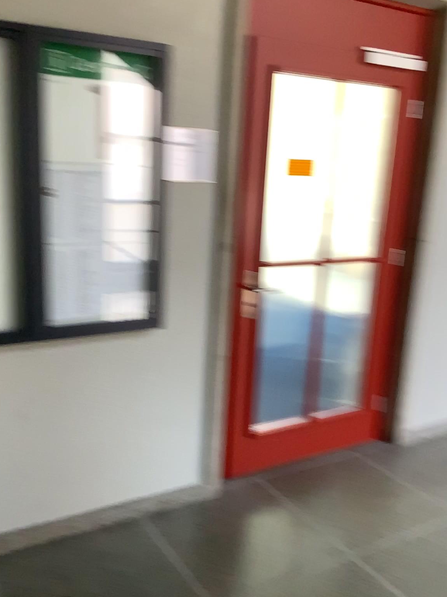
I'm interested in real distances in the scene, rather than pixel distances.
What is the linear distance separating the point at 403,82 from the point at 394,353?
1520mm

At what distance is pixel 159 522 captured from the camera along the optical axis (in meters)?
2.73

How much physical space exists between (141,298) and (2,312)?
1.94 ft

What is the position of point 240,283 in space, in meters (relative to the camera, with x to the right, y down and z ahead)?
(0.08, -0.07, 2.84)

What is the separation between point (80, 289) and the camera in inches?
96.4

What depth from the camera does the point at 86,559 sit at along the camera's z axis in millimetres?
2445

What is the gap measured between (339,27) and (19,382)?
84.4 inches

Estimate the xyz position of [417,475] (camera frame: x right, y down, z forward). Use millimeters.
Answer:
(1038, 945, 3315)

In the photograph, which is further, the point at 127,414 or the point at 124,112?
the point at 127,414

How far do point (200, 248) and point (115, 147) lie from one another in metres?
0.61

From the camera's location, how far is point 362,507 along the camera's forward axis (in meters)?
2.94

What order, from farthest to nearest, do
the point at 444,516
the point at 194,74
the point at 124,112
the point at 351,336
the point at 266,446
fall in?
the point at 351,336, the point at 266,446, the point at 444,516, the point at 194,74, the point at 124,112

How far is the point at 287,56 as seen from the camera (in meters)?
2.74

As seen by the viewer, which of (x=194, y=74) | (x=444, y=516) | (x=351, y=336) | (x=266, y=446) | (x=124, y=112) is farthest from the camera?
(x=351, y=336)

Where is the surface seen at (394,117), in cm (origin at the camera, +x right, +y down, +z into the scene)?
(91, -96, 331)

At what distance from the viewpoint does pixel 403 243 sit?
3539 millimetres

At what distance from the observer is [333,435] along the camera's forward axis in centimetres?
348

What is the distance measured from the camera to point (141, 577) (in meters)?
2.37

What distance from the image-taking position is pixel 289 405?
3.43m

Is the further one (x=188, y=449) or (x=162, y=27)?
(x=188, y=449)

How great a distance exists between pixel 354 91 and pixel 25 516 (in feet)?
8.34

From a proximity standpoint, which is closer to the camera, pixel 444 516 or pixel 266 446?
pixel 444 516

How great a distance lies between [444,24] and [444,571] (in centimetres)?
262
